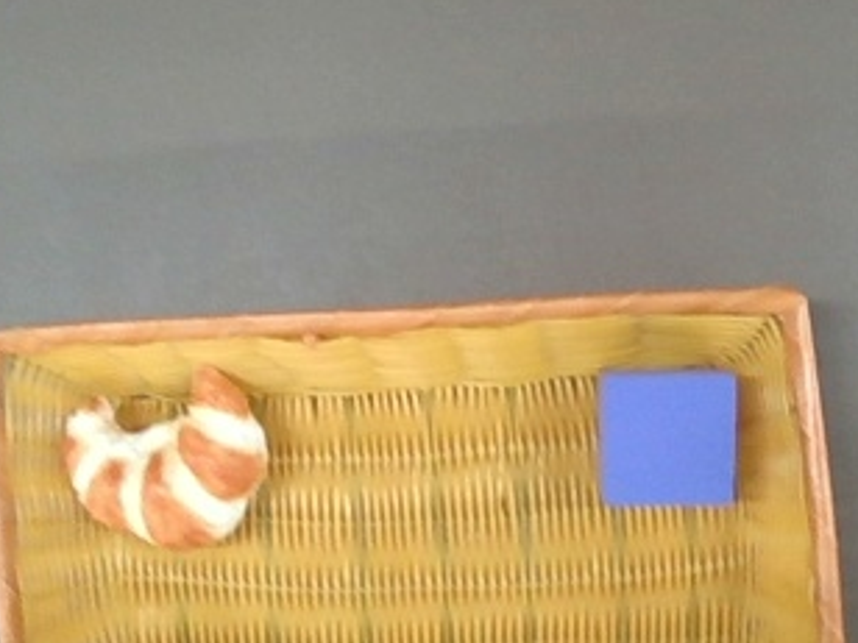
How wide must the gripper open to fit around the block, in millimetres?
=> From the image, the width of the block is estimated at 62 mm.
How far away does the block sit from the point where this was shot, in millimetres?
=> The block is at a depth of 492 mm.
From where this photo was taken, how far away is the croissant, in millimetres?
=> The croissant appears at a camera distance of 518 mm.
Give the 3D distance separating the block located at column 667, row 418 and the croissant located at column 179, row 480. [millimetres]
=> The vector from the block located at column 667, row 418 to the croissant located at column 179, row 480 has a length of 234 mm.
